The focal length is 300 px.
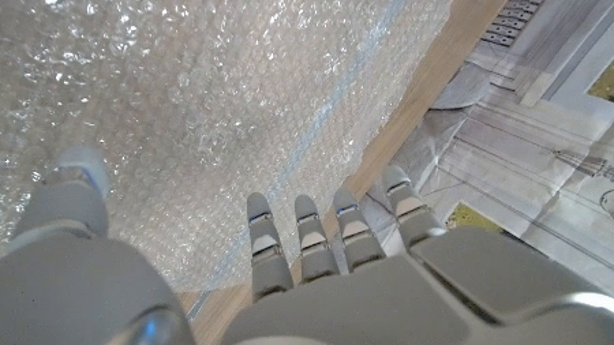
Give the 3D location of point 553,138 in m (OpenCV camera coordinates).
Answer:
(0.326, -0.039, 0.438)

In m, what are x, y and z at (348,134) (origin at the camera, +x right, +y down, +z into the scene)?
(0.050, -0.042, 0.392)

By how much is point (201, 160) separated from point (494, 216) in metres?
0.409

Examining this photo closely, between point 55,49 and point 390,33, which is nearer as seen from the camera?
point 55,49

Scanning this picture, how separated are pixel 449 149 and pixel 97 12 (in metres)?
0.495

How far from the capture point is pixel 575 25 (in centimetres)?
48.0

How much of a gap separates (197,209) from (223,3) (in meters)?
0.155

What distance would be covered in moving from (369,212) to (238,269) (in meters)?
0.277

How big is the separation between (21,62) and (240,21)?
0.404 ft

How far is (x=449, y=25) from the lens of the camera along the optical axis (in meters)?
0.436

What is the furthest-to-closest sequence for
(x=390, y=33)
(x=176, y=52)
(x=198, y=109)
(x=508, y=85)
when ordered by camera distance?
(x=508, y=85), (x=390, y=33), (x=198, y=109), (x=176, y=52)

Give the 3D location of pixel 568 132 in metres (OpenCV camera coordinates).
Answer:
(0.339, -0.045, 0.432)

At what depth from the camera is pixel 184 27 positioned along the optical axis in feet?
0.603

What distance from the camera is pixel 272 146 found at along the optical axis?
0.300 meters

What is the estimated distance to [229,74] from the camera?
8.76 inches

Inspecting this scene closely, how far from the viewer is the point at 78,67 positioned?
0.505 ft

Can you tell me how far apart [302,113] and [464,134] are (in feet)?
1.056

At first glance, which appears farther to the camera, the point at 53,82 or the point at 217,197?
the point at 217,197

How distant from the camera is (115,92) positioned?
173 mm

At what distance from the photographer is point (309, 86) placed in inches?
11.62

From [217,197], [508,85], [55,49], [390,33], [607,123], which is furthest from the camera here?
[508,85]

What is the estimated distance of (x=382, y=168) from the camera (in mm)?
570

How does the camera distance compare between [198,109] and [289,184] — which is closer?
[198,109]
